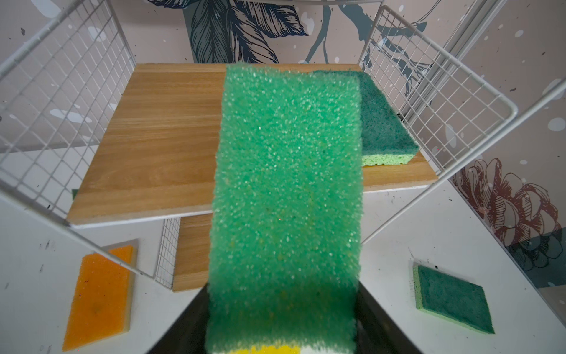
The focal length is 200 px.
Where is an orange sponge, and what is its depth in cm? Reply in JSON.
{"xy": [101, 306], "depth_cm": 28.6}
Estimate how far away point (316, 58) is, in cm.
49.0
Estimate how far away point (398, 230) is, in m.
0.432
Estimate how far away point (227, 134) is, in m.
0.089
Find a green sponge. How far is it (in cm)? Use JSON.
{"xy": [449, 298], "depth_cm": 34.6}
